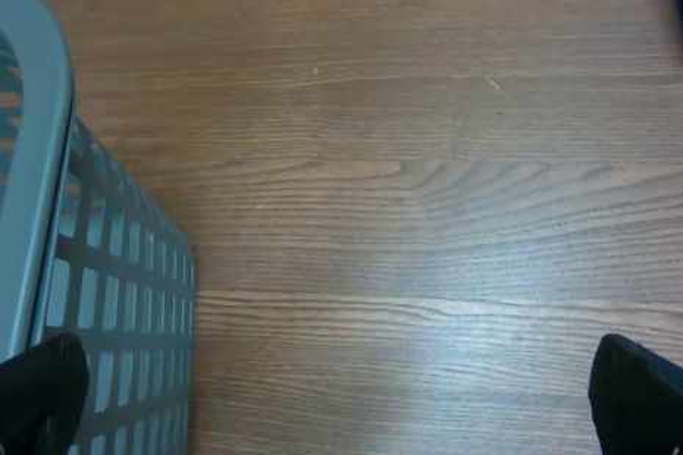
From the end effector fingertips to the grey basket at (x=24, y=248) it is 11 centimeters.
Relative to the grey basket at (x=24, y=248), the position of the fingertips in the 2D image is lower.
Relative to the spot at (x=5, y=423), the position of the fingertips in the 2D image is higher.
